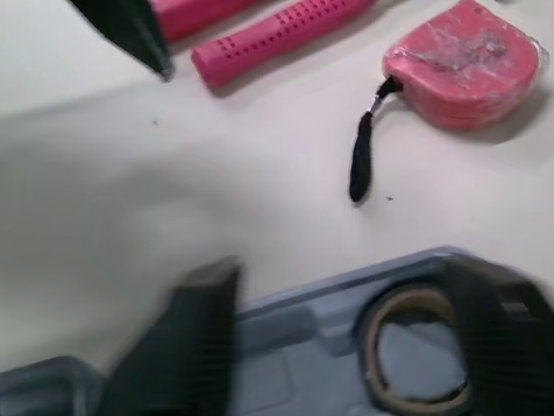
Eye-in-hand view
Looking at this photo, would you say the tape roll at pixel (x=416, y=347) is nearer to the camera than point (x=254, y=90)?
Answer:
Yep
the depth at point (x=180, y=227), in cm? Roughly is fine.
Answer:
I'd say 19 cm.
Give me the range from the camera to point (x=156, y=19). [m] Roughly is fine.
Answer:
About 0.13 m from the camera.
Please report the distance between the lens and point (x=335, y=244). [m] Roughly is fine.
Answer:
That's 0.17 m.
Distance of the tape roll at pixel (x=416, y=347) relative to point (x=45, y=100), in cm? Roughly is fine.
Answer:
Looks like 22 cm.
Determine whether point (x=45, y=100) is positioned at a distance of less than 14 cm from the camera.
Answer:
Nope
